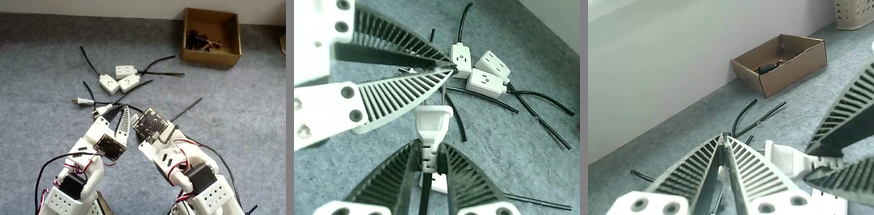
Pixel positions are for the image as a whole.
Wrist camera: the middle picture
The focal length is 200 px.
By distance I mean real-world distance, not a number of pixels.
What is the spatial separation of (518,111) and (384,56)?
0.763ft

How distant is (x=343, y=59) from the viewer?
0.346 ft

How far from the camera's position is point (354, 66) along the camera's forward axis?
259mm

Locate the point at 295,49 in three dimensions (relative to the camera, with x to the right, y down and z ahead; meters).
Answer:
(-0.055, -0.022, 0.076)

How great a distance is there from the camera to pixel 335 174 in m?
0.20

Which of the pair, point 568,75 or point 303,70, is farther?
point 568,75

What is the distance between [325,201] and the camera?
0.19 metres

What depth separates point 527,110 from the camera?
0.989 feet

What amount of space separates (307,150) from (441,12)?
0.29 meters

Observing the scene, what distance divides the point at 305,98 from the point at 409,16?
288 millimetres

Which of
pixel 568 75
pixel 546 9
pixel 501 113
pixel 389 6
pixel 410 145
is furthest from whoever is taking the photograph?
pixel 546 9

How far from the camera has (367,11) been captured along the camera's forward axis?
9.7cm

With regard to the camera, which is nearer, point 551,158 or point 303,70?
point 303,70

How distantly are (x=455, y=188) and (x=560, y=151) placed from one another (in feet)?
0.85

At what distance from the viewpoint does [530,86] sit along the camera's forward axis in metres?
0.33

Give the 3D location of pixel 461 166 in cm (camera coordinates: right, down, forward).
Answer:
(0.9, 2.8, 9.6)

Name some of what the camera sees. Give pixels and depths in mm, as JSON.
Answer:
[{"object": "white two-prong plug", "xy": [433, 118], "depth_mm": 118}]

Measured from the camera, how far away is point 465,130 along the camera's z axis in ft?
0.84
